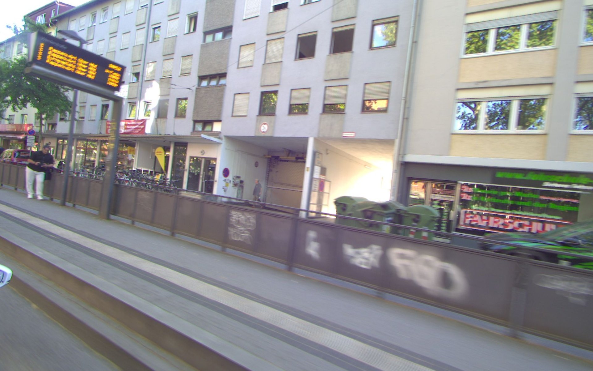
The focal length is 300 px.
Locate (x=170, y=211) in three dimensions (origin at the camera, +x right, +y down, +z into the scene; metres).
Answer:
(-2.61, 0.35, 6.24)

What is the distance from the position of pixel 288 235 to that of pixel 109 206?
482 centimetres

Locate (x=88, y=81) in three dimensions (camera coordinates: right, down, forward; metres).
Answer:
(-4.51, -2.33, 6.57)

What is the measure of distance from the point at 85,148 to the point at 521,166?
31.4 metres

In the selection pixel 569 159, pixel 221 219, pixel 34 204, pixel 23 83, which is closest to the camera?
pixel 221 219

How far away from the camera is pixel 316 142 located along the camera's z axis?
1527cm

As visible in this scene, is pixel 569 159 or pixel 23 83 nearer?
pixel 569 159

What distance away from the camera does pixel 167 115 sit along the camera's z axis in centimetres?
2258

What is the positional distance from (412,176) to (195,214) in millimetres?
9467

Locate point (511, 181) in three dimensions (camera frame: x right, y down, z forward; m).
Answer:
(7.50, -0.42, 10.69)

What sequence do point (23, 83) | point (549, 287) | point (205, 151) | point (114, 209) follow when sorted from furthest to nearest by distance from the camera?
point (23, 83) > point (205, 151) > point (114, 209) > point (549, 287)

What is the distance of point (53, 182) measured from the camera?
906 cm

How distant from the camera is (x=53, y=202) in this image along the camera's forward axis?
8996 millimetres

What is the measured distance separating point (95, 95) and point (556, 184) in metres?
13.6

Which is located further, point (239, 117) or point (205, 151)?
point (205, 151)

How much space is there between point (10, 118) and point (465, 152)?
4957cm

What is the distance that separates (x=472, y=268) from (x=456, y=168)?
9.28m

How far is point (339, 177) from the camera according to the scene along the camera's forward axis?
18.0 metres

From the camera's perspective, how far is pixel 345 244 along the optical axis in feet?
14.0

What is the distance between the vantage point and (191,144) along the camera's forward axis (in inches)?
775

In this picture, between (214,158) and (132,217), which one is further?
(214,158)

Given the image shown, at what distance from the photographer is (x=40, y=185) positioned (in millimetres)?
9007

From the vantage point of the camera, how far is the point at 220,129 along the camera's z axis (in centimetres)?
1858
